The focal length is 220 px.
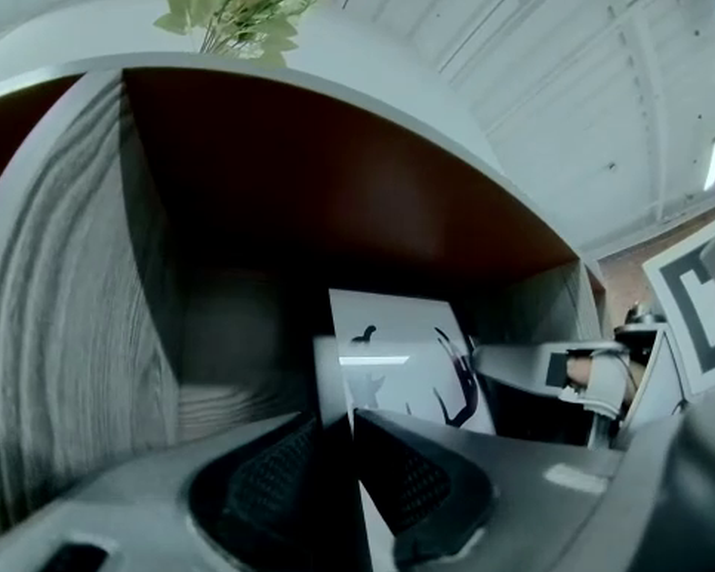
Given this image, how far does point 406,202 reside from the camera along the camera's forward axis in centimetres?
9.9

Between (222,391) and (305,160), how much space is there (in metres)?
0.139

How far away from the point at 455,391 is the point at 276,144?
6.65 inches

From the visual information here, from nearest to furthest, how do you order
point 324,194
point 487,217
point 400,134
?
point 400,134, point 324,194, point 487,217

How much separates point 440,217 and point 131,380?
0.150m

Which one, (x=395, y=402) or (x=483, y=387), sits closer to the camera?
(x=395, y=402)

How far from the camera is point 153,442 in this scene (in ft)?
0.192

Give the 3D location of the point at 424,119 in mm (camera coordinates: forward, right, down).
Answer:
(402, 142, -339)

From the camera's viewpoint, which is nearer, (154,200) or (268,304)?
(154,200)

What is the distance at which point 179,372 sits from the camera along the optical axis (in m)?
0.107

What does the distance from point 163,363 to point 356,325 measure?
0.108 metres

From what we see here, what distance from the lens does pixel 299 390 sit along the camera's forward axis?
142 mm

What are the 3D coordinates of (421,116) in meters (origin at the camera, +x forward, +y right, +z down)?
(0.401, 0.137, -0.346)

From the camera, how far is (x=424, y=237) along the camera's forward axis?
0.130 meters

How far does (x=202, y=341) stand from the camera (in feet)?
0.398

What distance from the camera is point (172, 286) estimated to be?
3.80 inches

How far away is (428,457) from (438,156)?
98mm

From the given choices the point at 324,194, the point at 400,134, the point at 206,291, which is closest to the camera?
the point at 400,134

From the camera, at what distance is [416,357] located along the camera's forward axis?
140 mm

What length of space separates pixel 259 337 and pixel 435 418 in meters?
0.130

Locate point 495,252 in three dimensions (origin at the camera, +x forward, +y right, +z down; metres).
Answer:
(0.151, 0.099, -0.025)

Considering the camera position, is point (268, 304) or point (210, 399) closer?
point (210, 399)

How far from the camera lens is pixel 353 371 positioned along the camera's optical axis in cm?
11.9
